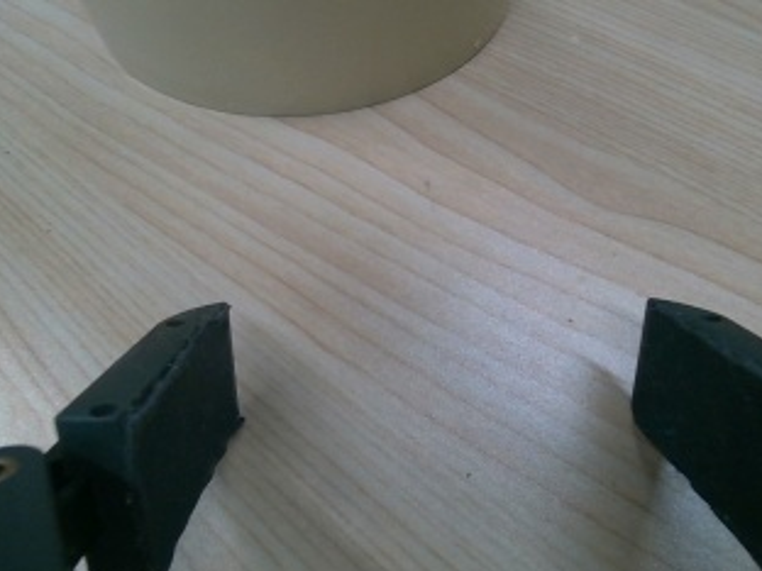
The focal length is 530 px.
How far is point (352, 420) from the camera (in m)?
0.10
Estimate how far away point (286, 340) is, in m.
0.11
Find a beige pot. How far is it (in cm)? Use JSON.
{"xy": [274, 57], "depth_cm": 12.5}
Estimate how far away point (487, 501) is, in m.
0.09
